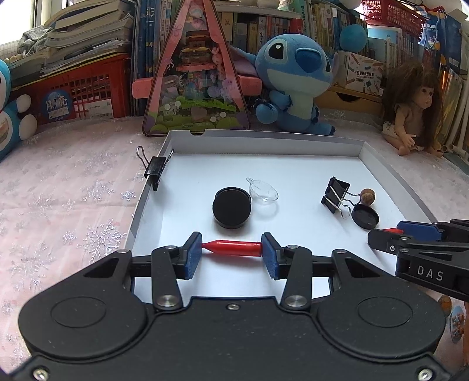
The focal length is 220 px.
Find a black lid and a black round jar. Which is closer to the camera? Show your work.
Black lid: pixel (365, 216), depth ≈ 20.8 cm
Black round jar: pixel (232, 208), depth ≈ 18.8 cm
Compare the depths: 18.8 < 20.8
Closer: black round jar
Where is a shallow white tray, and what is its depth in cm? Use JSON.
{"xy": [293, 141], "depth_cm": 30.1}
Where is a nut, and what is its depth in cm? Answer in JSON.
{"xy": [367, 195], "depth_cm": 22.2}
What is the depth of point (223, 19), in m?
0.365
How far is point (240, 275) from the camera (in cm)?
15.6
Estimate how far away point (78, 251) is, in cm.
15.3
